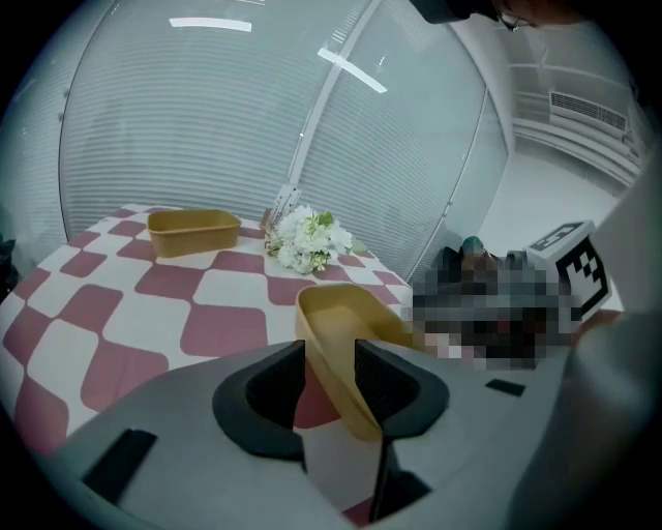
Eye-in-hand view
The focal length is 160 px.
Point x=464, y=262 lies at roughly 108.0 centimeters from the camera.
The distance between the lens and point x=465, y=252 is 105.7 centimeters.
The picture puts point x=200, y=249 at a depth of 20.8 centimeters.
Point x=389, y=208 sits 77.6 centimeters from the camera.
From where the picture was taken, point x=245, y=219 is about 40.8 centimeters away.
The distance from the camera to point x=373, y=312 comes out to 19.0 centimeters.
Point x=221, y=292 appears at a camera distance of 17.0 centimeters.
